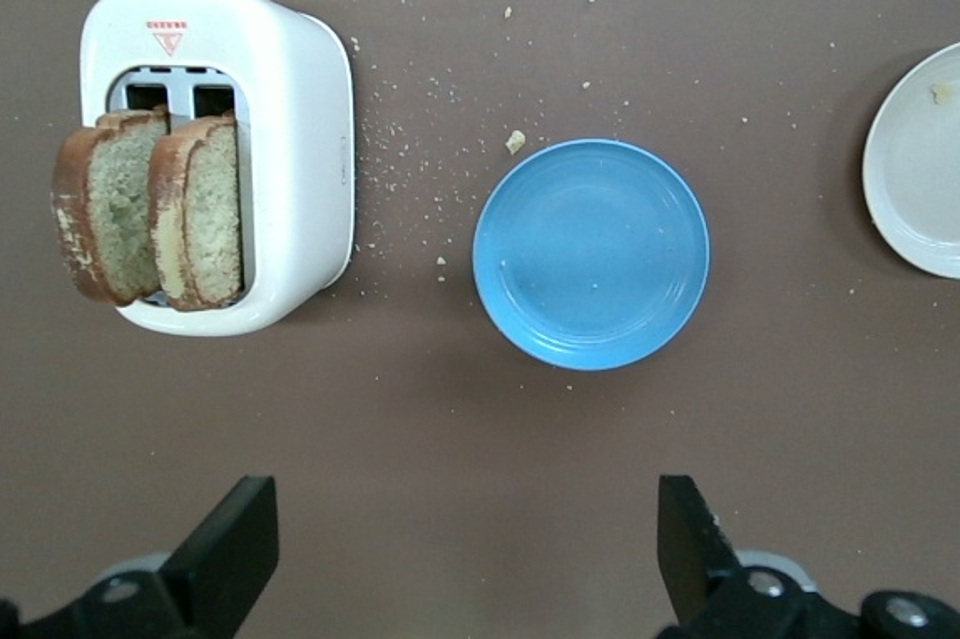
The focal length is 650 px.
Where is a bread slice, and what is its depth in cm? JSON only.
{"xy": [101, 163], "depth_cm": 34.0}
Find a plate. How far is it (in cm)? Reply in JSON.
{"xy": [592, 238], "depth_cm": 55.7}
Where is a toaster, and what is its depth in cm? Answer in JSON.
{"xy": [198, 49], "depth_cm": 38.2}
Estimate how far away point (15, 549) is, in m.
0.63
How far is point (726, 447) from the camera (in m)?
0.60
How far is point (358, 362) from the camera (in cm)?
58.8
